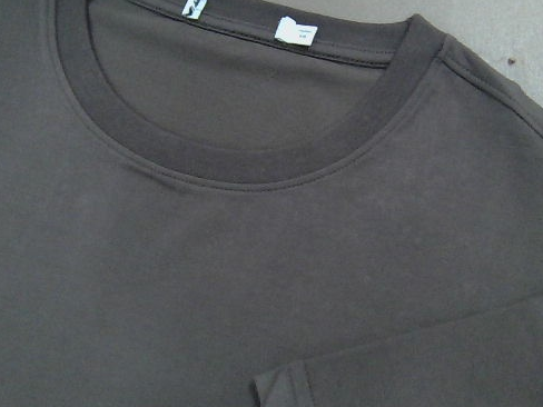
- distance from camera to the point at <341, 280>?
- 225 mm
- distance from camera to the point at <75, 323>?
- 227 mm
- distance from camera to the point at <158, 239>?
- 235 mm
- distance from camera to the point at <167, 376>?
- 218 mm
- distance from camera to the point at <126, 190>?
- 242 mm
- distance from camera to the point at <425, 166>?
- 238 mm
